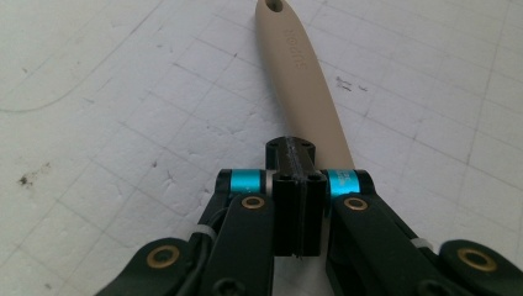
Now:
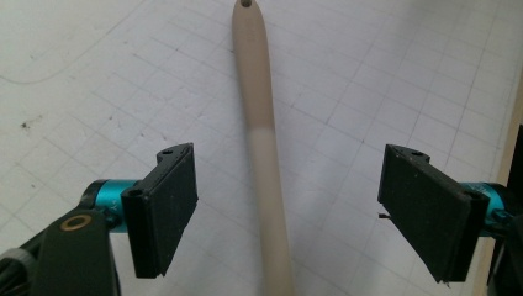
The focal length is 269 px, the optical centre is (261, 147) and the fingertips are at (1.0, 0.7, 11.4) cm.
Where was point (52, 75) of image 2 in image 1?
[58, 98]
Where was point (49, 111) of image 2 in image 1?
[61, 156]
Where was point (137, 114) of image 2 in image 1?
[194, 156]
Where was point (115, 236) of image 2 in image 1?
out of view
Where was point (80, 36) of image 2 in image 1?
[93, 37]
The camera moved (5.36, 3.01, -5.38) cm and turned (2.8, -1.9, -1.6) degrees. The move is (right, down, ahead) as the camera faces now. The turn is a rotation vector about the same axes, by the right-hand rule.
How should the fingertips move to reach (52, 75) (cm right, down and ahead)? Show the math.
Match in image 1: (58, 98)
Lens distortion: small
Corrected for the turn = (58, 98) rotated by (-2.8, 1.9, 1.6) degrees = (74, 107)
Parallax in y = 107 - 75 = 32 px
Pixels from centre = 107 - 147 = -40 px
Depth = (focal length * move down - pixels from centre * move ahead) / parallax = (269 * 3.01 - (-40) * (-5.38)) / 32 = (809.69 - 215.2) / 32 = 594.49 / 32 = 18.6 cm
Right of the camera: about -14.7 cm
Down from the camera: about -5.1 cm
Offset = (right, down, depth) - fingertips = (-14.7, -5.1, 18.6) - (1.0, 0.7, 11.4) = (-15.7, -5.8, 7.2) cm
Is that point where the fingertips would close? no
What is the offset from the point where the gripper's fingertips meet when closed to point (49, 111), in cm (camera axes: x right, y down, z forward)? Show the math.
Match in image 1: (61, 156)
Lens distortion: small
Corrected for the turn = (61, 156) rotated by (-2.8, 1.9, 1.6) degrees = (74, 163)
Parallax in y = 163 - 111 = 52 px
Pixels from centre = 163 - 147 = 16 px
Depth = (focal length * move down - pixels from centre * move ahead) / parallax = (269 * 3.01 - 16 * (-5.38)) / 52 = (809.69 - (-86.08)) / 52 = 895.77 / 52 = 17.2 cm
Right of the camera: about -13.7 cm
Down from the camera: about -2.4 cm
Offset = (right, down, depth) - fingertips = (-13.7, -2.4, 17.2) - (1.0, 0.7, 11.4) = (-14.7, -3.1, 5.8) cm
Is that point where the fingertips would close? no
